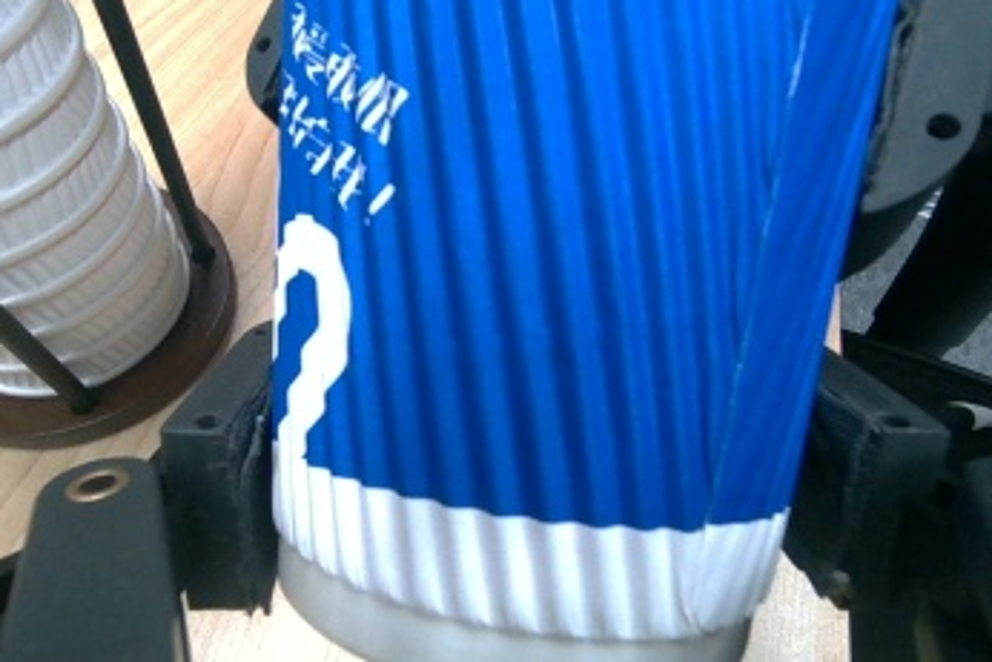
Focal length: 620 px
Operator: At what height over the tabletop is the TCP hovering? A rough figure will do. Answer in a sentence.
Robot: I'd estimate 9 cm.
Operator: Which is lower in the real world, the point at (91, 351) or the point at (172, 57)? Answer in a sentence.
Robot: The point at (172, 57) is lower.
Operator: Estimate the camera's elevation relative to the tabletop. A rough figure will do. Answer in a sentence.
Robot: The camera is at 19 cm.
